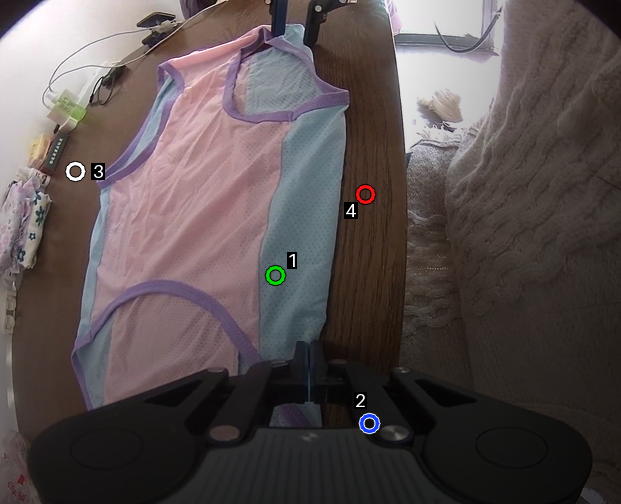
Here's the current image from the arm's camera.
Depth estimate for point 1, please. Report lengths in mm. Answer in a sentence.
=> The depth of point 1 is 189 mm.
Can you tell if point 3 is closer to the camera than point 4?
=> No
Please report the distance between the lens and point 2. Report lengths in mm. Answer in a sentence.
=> The distance from the camera to point 2 is 64 mm.
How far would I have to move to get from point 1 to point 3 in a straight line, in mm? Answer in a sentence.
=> As the crow flies, point 1 to point 3 is 471 mm.
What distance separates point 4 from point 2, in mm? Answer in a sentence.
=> Going straight from point 4 to point 2 covers 152 mm.
